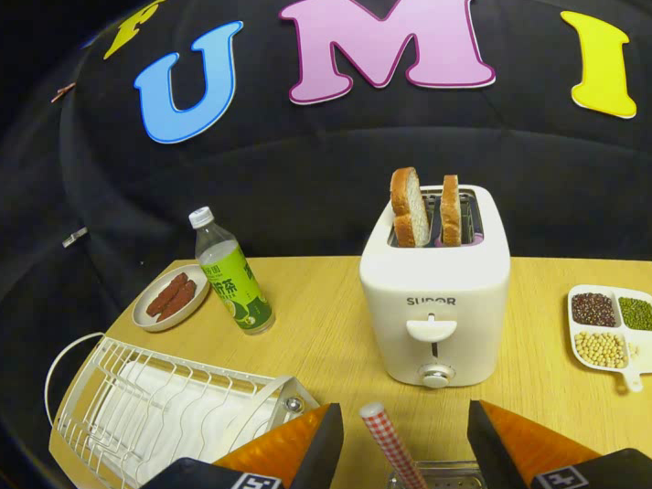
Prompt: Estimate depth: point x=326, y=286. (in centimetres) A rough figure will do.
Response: 50 cm

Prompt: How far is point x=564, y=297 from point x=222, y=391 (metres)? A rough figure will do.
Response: 0.50 m

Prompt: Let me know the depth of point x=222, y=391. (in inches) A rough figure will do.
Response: 13 in

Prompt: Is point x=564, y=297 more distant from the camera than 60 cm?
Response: no

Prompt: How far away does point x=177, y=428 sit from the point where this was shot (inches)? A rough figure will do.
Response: 11 in

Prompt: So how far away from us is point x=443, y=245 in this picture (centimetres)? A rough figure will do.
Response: 24 cm

